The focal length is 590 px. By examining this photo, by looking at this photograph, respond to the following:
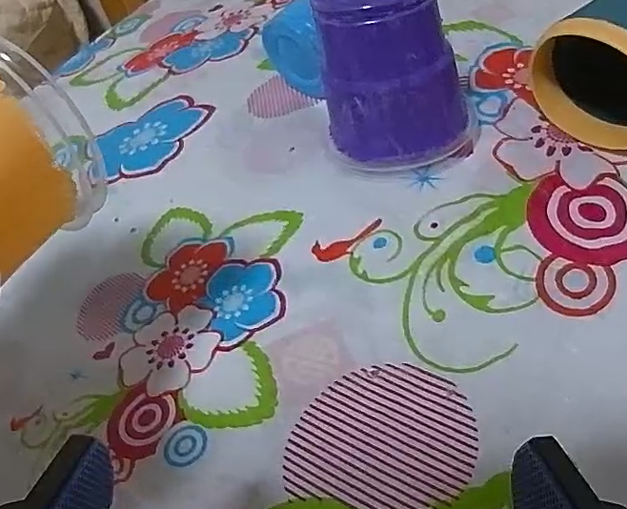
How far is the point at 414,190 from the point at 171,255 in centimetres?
11.1

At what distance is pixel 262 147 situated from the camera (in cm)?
30.7

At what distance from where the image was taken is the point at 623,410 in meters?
0.16

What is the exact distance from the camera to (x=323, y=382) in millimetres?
192

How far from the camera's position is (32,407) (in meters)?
0.21

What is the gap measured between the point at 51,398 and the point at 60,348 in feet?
0.09

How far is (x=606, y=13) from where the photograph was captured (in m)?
0.22

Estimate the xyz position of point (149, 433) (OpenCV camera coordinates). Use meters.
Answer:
(-0.057, 0.062, 0.193)

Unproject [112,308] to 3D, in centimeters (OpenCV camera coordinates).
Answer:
(-8.7, 2.3, 24.5)

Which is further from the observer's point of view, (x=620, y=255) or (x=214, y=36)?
(x=214, y=36)

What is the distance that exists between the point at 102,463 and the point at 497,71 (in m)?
0.29

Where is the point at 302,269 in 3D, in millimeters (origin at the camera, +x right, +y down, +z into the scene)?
(-4, 6, 233)

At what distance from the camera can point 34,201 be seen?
14.2 cm

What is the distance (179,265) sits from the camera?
253mm

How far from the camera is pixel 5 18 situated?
0.69 m

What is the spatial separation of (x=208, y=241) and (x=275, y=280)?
0.05 meters

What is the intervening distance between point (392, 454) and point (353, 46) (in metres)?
0.16

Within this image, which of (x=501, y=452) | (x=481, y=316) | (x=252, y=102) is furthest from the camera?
(x=252, y=102)

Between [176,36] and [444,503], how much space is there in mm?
449

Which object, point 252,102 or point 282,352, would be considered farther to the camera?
point 252,102

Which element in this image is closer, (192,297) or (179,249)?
(192,297)

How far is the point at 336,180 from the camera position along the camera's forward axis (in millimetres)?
270

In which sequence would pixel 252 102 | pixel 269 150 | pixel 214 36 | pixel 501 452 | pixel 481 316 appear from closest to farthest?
pixel 501 452 → pixel 481 316 → pixel 269 150 → pixel 252 102 → pixel 214 36
